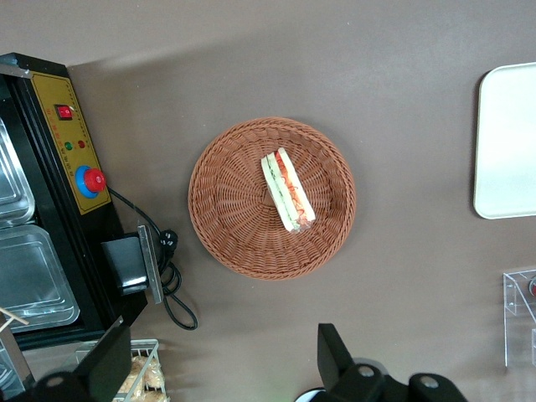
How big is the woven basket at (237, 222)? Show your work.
Physical size ≈ 28.8 cm
Opposite edges: (188, 198), (355, 198)
Size in the image = 355 - 188 = 167 px
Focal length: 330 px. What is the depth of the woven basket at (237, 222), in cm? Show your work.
Distance = focal length · physical size / size in the image = 330 · 28.8 / 167 = 56.9 cm
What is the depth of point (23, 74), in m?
0.46
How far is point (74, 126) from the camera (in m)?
0.55
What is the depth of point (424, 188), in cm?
59.5
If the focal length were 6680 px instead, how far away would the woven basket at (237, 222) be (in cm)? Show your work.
Distance = focal length · physical size / size in the image = 6680 · 28.8 / 167 = 1152.0 cm
